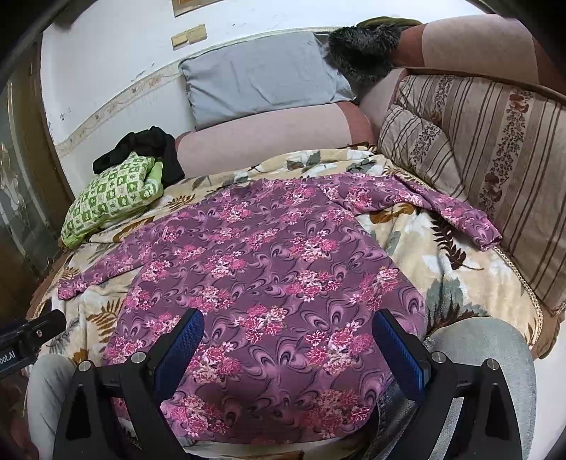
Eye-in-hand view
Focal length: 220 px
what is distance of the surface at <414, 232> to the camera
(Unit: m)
0.305 meters
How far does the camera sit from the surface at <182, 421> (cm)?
16.6 centimeters
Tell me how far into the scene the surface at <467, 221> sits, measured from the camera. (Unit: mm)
264 millimeters
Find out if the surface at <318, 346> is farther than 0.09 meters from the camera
yes
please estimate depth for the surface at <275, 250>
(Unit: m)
0.341 meters
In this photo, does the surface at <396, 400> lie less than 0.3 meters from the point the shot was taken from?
yes
